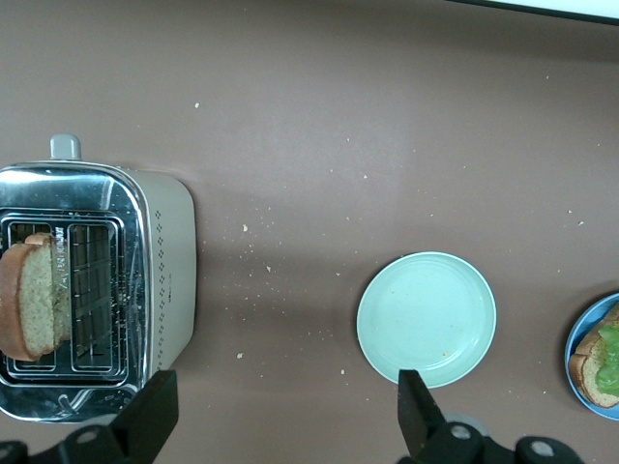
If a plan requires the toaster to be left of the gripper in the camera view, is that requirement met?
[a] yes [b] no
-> [a] yes
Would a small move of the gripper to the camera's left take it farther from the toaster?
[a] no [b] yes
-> [a] no
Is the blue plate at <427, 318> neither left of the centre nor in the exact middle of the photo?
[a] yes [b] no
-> [a] yes
